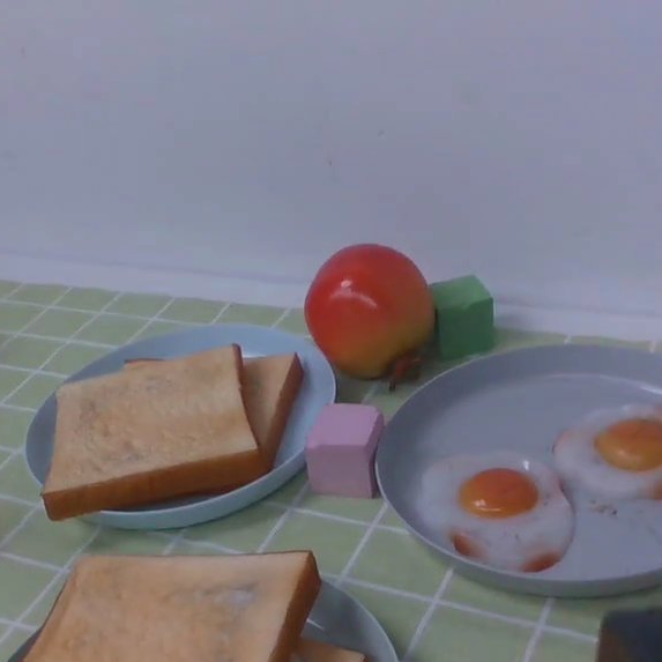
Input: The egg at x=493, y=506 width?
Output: 7.8 centimetres.
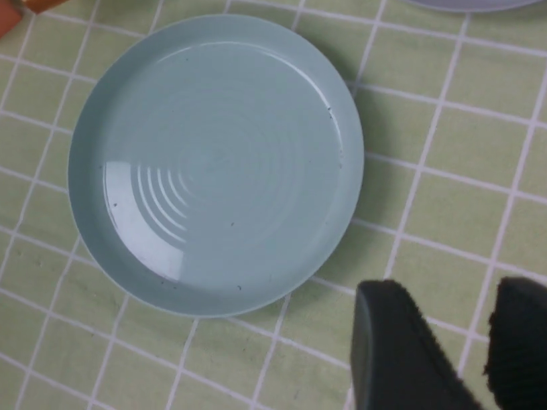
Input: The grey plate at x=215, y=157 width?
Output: 18.5 centimetres.
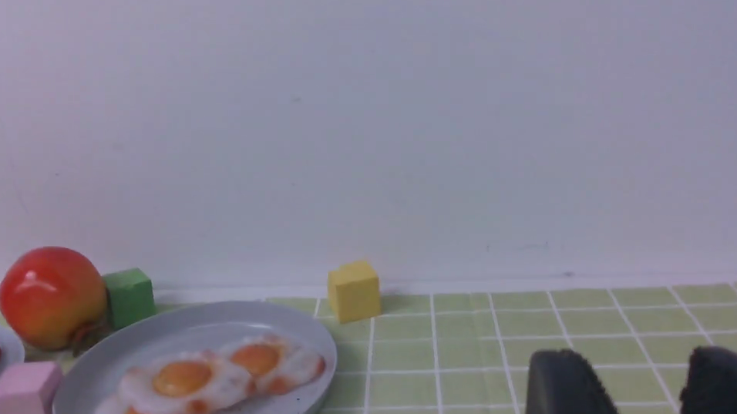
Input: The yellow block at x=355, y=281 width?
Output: 4.1 centimetres.
